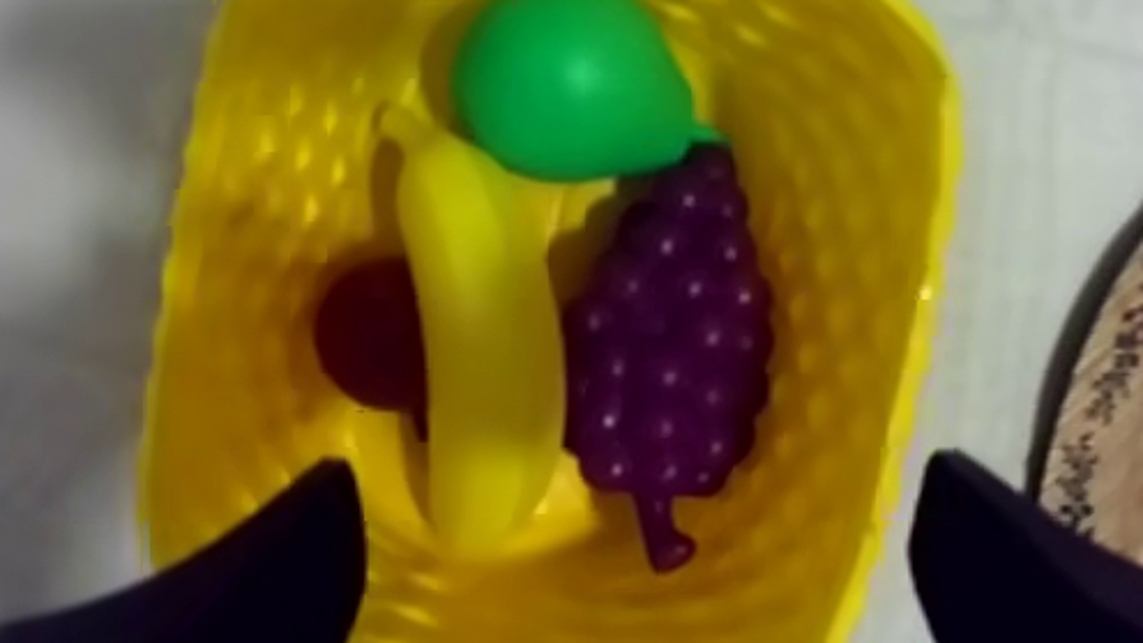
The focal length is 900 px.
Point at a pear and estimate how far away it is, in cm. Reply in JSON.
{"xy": [570, 72], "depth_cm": 25.9}
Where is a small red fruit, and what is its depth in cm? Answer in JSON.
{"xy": [369, 339], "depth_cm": 27.3}
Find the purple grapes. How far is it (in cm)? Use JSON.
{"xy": [674, 349], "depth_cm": 27.1}
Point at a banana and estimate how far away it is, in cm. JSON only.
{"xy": [478, 339], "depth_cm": 24.6}
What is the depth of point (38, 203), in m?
0.313
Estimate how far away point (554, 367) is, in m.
0.260
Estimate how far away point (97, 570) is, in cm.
31.2
